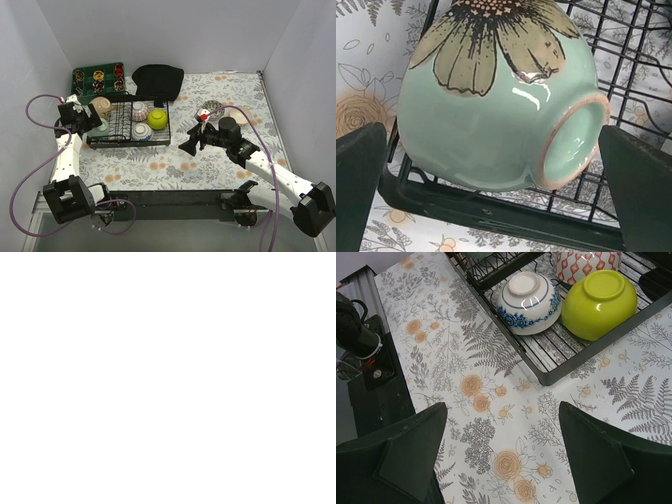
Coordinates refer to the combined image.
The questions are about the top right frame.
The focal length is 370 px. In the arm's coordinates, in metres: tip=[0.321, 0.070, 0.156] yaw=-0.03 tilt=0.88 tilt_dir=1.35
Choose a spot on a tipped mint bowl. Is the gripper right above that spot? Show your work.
Tipped mint bowl: at (493, 108)
Where the gripper would land: (487, 129)
Offset right in the picture ≈ 0.003 m
Offset up in the picture ≈ 0.009 m
Picture right, in the arm's axes = (cos(yaw), sin(yaw)) = (cos(-0.03), sin(-0.03)) = (1.000, -0.030)
Picture up, in the arm's axes = (-sin(yaw), cos(yaw)) = (0.030, 1.000)
Move = offset right * picture right + offset up * picture up = 0.003 * (1.000, -0.030) + 0.009 * (0.030, 1.000) = (0.003, 0.009) m
Target = tip + move = (0.321, 0.070) + (0.003, 0.009) = (0.324, 0.079) m
Distance to move = sqrt(0.003^2 + 0.009^2) = 0.009 m
Lined up (within 0.02 m)? 0.009 < 0.02, so yes
